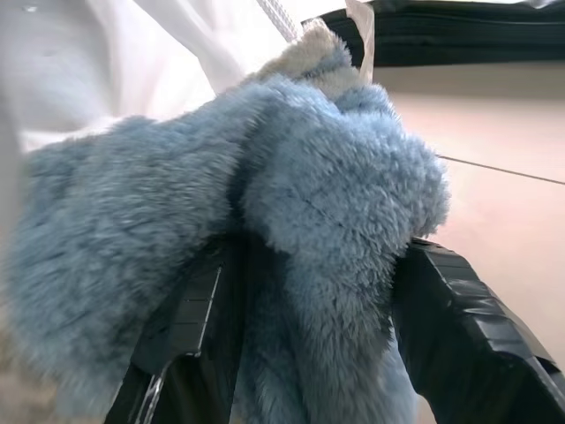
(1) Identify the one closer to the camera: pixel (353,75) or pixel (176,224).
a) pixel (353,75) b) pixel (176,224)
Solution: b
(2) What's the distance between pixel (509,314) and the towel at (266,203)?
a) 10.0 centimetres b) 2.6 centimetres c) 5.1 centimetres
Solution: c
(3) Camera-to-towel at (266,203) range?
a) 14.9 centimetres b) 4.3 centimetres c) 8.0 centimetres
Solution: c
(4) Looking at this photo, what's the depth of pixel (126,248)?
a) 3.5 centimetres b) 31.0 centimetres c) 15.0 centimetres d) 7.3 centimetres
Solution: d
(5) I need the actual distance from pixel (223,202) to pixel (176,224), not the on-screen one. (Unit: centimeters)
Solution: 1.2 centimetres
